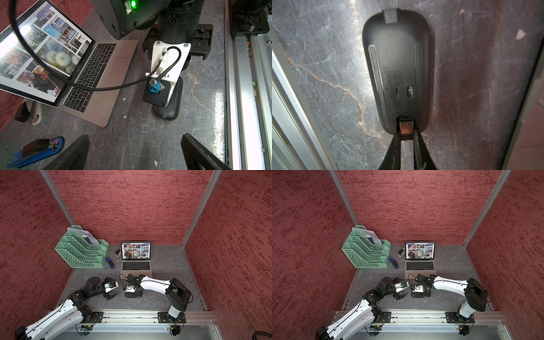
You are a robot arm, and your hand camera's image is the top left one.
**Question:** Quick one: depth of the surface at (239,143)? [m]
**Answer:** Depth: 0.176m.

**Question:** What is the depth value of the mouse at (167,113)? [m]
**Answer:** Looks like 0.206m.

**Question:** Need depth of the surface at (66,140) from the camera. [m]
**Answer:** Somewhere near 0.282m.

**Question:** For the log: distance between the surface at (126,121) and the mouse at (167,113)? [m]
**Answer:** Estimated: 0.108m.

